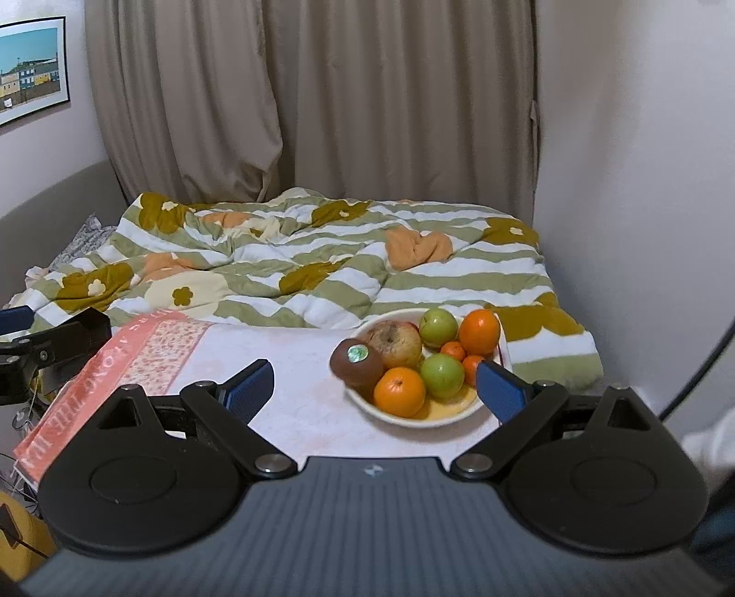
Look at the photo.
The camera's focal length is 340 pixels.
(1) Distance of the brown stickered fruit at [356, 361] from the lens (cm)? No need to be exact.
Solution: 37 cm.
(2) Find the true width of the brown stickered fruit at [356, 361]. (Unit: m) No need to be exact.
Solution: 0.06 m.
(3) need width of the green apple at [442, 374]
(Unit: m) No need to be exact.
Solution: 0.05 m.
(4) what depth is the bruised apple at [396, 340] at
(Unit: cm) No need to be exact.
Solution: 41 cm.
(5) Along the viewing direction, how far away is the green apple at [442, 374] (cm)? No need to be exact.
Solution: 38 cm.
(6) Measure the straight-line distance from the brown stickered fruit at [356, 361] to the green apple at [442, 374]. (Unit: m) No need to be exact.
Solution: 0.10 m.
